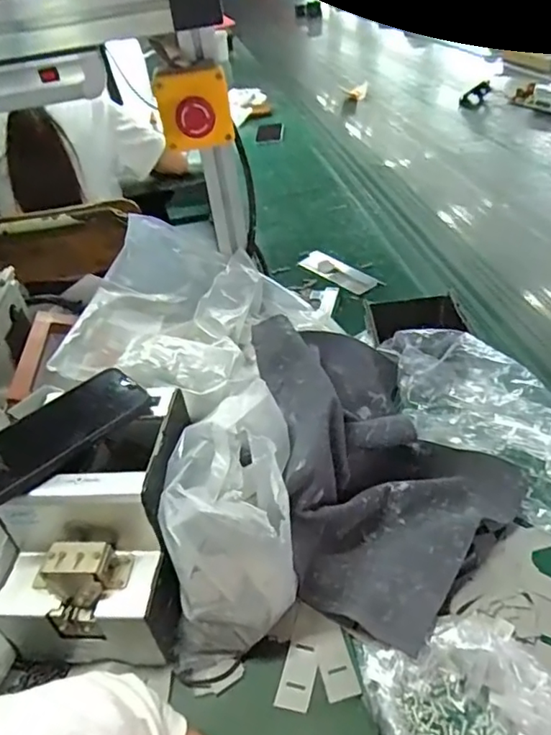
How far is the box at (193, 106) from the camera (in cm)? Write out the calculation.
Edges: (186, 67), (201, 150)
Real size ≈ 8.6 cm
Size in pixels = √((201 - 186)² + (150 - 67)²) = 84 px
Focal length ≈ 560 px
Depth = focal length · real size / size in pixels = 560 · 8.6 / 84 = 57.3 cm
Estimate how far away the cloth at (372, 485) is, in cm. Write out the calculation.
Edges: (252, 327), (515, 516)
Real size ≈ 30.5 cm
Size in pixels = √((515 - 252)² + (516 - 327)²) = 324 px
Depth = focal length · real size / size in pixels = 560 · 30.5 / 324 = 52.7 cm
